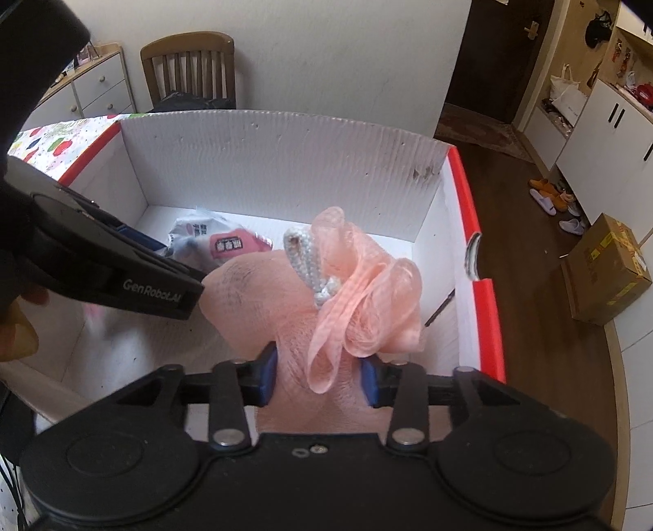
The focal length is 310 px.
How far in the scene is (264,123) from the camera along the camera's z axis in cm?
18.7

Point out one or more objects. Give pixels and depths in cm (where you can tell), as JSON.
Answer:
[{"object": "peach mesh bath pouf", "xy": [367, 294]}, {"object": "wooden chair", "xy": [188, 70], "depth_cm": 83.9}, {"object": "brown carton", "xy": [608, 274]}, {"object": "box", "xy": [286, 163], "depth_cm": 21.1}, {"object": "packet", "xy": [212, 241], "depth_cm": 16.6}]

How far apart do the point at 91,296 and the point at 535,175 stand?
239.1cm

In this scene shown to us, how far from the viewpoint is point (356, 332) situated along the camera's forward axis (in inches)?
4.62

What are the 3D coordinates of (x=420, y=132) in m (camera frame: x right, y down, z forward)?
(0.362, -0.532, 0.979)

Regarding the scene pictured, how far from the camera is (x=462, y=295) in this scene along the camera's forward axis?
0.424 feet

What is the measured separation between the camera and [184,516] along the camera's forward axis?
0.04 meters

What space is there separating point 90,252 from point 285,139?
0.509 ft

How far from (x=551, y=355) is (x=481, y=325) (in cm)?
124.4

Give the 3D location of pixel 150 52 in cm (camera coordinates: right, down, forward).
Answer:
(-62.2, -82.4, 74.3)

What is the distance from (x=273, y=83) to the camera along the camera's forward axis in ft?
2.95

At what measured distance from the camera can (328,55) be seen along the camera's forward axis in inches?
31.07

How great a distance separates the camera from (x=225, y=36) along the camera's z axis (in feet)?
2.23

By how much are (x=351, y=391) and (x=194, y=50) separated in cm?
114.1

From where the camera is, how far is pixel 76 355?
175mm

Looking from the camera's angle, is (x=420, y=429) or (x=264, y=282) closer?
(x=420, y=429)

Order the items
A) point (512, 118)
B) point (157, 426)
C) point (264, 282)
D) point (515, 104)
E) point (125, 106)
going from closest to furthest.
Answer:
1. point (157, 426)
2. point (264, 282)
3. point (125, 106)
4. point (515, 104)
5. point (512, 118)

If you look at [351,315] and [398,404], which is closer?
[398,404]
